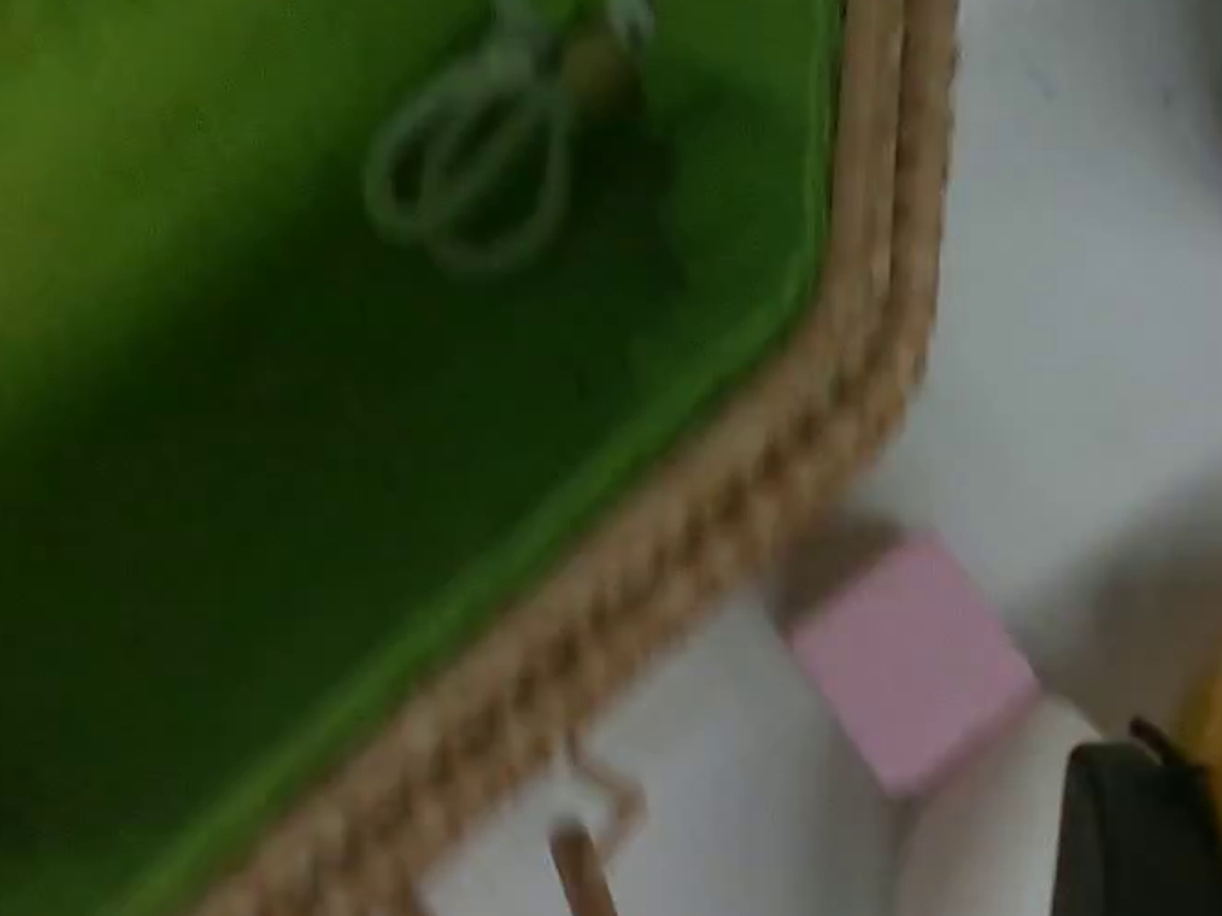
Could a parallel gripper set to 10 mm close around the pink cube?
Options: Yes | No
No
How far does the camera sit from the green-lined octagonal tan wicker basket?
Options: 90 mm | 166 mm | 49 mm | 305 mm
305 mm
